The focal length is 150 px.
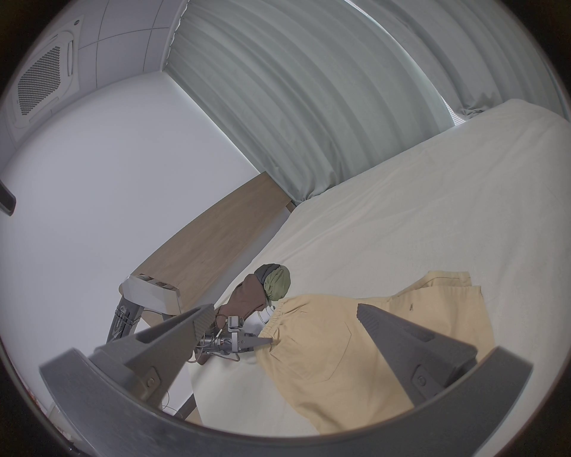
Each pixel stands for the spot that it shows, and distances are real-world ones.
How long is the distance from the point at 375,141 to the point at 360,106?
24.8 centimetres

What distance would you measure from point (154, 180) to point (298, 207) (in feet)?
3.966

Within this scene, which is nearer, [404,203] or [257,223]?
[404,203]

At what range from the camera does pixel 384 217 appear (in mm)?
444

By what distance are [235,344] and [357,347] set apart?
25.4 centimetres

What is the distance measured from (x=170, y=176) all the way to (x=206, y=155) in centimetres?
38.6

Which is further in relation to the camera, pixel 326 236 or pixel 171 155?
pixel 171 155

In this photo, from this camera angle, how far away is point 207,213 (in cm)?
103.4

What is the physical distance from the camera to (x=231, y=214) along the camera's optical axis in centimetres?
113.3

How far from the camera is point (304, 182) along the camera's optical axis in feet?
4.435

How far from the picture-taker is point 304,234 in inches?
31.56

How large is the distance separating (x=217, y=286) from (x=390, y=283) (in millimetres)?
961

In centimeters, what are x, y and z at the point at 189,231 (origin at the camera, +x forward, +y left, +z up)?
(92.8, 63.1, -1.6)

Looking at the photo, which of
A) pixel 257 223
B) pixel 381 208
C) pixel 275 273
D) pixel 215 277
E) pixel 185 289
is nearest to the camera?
pixel 381 208

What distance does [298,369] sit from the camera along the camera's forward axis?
22.5 centimetres

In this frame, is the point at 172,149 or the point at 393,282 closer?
the point at 393,282

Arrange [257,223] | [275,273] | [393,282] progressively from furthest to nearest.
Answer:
[257,223], [275,273], [393,282]

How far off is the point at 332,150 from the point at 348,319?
1.152 m

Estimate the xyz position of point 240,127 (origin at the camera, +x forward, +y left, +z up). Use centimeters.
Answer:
(125.3, 41.2, 95.0)

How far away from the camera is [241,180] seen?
1.346 metres

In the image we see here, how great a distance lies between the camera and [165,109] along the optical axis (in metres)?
1.045

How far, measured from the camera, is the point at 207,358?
0.427 metres

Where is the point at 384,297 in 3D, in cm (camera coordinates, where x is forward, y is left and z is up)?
(24.6, -18.7, -12.9)
